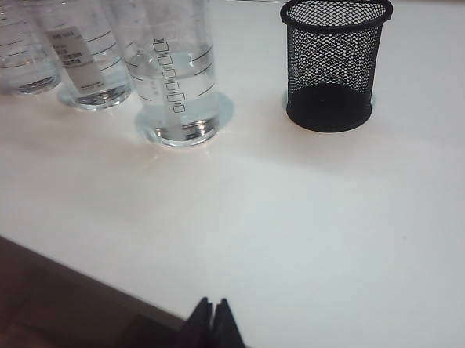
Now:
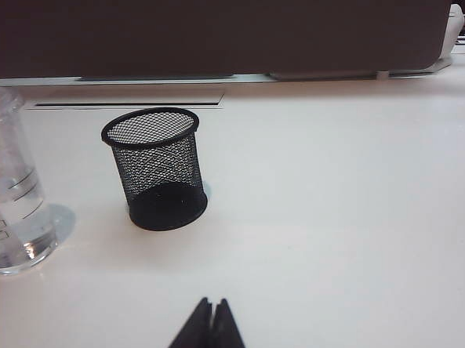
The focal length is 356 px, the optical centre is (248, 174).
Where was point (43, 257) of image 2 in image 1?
[207, 137]
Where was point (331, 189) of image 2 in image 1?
out of view
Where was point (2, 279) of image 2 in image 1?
[171, 150]
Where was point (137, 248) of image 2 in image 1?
[294, 144]
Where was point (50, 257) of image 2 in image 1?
[214, 138]
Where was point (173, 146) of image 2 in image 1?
[354, 36]
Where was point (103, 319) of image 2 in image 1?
[265, 202]
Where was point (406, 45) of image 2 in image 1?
out of view
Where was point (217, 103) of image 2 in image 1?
hidden
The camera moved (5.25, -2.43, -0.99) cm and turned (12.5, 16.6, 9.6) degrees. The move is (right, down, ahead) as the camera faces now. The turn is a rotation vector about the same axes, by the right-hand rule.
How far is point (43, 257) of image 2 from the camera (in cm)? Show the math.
Match in image 1: (207, 137)
Lens distortion: small
With the camera's turn undone = (207, 137) rotated by (-12.5, -16.6, -9.6) degrees = (96, 233)
Parallax in x = 96 - 43 = 53 px
Pixels from centre = 96 - 248 = -152 px
Depth = (focal length * move right - pixels from centre * move ahead) / parallax = (356 * 5.25 - (-152) * (-0.99)) / 53 = (1869 - 150.48) / 53 = 1718.52 / 53 = 32.4 cm
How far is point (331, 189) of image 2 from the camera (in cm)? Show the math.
Match in image 1: out of view, so can't triangulate
Depth ≈ 41.0 cm
